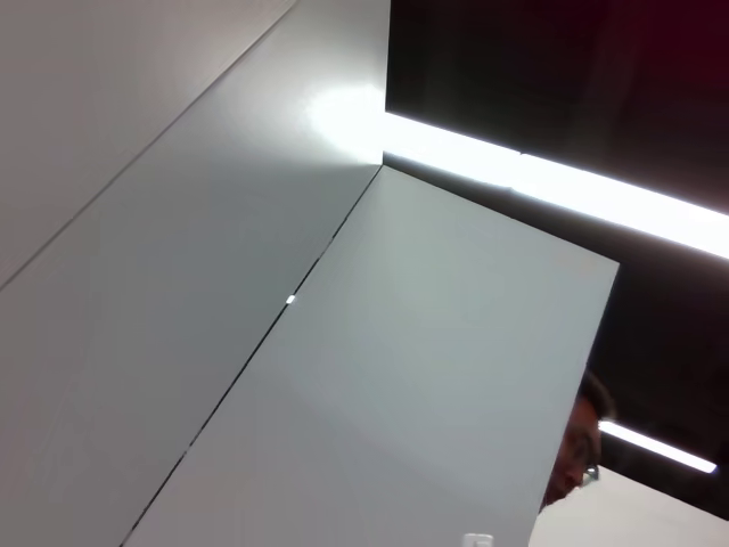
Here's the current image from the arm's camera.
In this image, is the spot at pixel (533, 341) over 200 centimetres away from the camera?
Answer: No.
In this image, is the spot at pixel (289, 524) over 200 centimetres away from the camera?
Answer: No.
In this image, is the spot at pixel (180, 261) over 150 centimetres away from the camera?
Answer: No.
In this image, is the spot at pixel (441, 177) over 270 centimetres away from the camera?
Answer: No.
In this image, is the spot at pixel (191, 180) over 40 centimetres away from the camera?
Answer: Yes.
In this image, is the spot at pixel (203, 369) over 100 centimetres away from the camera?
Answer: No.
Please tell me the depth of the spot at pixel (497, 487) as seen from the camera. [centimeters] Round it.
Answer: 82 centimetres.
